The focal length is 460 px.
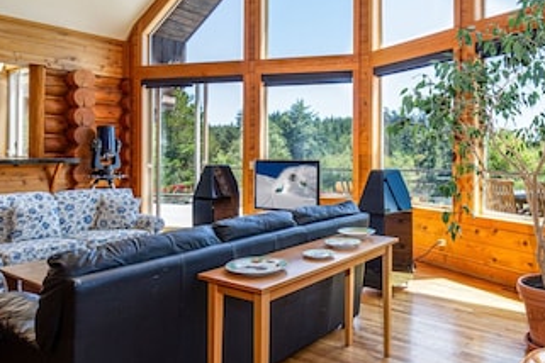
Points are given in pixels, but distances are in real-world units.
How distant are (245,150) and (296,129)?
812mm

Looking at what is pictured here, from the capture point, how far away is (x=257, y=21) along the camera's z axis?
639 centimetres

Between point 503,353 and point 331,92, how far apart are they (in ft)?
12.9

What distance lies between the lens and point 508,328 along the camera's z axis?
3.02 m

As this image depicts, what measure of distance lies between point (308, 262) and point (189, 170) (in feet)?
16.5

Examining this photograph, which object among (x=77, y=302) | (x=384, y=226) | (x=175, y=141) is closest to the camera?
(x=77, y=302)

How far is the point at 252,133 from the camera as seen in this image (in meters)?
6.45

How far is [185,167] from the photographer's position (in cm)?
713

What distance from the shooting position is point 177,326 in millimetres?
2135

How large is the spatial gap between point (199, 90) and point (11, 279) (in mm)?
4000

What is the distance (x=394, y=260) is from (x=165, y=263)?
2596 mm

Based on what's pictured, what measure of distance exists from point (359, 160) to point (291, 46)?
1.87 meters

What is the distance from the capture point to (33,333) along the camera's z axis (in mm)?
2080

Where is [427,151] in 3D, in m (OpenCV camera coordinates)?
(1.73, -0.33, 4.83)

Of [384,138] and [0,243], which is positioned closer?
[0,243]

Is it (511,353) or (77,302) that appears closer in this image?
(77,302)

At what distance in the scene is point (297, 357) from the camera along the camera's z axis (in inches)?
113

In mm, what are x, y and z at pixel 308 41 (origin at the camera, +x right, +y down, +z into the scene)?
(514, -1856, 6022)

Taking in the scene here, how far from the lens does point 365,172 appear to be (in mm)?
5478

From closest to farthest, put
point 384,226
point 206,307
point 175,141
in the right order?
point 206,307 < point 384,226 < point 175,141

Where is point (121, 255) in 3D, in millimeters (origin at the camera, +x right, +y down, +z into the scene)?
(-568, 289, 2000)

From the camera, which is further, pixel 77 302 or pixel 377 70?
pixel 377 70

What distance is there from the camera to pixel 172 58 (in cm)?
727
